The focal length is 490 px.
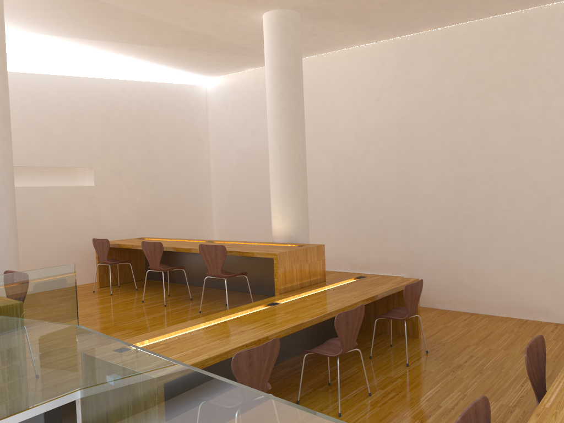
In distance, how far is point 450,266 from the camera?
6023 mm

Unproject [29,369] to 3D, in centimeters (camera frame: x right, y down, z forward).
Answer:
(-142, 89, 274)

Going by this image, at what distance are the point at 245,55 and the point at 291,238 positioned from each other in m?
3.12

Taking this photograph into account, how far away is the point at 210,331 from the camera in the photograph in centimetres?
334

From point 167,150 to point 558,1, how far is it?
570cm

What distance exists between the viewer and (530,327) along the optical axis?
5176 mm

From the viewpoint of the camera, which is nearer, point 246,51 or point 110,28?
point 110,28

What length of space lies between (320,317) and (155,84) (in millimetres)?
5560

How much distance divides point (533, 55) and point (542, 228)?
74.2 inches

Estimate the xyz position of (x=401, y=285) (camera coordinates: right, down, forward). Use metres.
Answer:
(1.14, 0.71, 4.66)

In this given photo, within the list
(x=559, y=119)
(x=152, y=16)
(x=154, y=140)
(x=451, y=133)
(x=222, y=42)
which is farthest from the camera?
(x=154, y=140)

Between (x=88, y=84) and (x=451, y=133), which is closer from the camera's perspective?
(x=451, y=133)

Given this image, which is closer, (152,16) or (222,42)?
(152,16)

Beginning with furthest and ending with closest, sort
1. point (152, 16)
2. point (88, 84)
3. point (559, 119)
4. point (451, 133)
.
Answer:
point (88, 84), point (451, 133), point (152, 16), point (559, 119)

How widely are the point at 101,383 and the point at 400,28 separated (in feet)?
17.0

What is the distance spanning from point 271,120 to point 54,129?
124 inches

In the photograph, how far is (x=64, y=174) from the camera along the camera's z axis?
6.90 m

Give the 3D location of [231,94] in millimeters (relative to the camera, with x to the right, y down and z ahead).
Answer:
(-863, -1983, 8277)

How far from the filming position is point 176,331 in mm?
3373

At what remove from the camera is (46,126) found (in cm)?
649

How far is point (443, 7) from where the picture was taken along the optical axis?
5326mm

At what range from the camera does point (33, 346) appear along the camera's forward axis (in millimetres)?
2760

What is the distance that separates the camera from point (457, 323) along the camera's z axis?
5.44m
